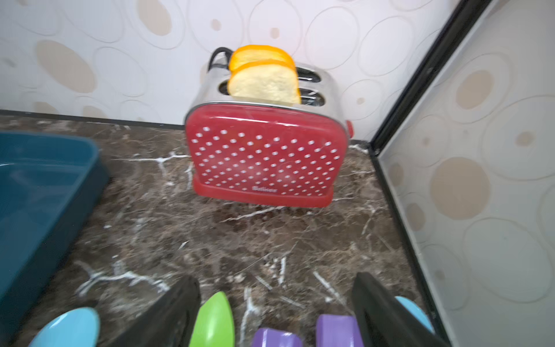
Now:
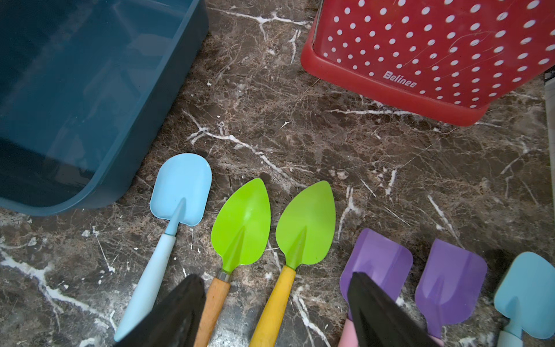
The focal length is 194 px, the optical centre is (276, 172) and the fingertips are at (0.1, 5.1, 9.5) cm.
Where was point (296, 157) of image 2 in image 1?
[194, 274]
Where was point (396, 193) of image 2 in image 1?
[288, 279]
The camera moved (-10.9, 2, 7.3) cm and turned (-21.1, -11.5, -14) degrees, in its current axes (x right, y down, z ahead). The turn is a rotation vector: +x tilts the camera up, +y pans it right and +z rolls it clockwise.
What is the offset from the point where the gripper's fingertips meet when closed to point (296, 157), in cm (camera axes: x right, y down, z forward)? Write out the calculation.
Match in image 1: (194, 274)
Lens distortion: small
Corrected for the turn = (194, 274) rotated by (21.1, 11.5, 14) degrees = (232, 177)
Parallax in x = 232 − 296 = -64 px
Pixels from centre = 232 − 276 = -44 px
Depth = (focal length × move right − pixels from centre × move ahead) / parallax = (194 × (-10.9) − (-44) × 7.3) / (-64) = (-2114.6 − (-321.2)) / (-64) = -1793.4 / (-64) = 28.0 cm
Right of the camera ≈ 2.9 cm
Down from the camera ≈ -2.0 cm
Offset = (right, down, depth) − fingertips = (2.9, -2.0, 28.0) − (0.1, 5.1, 9.5) = (2.8, -7.1, 18.5) cm
Between the fingers? no
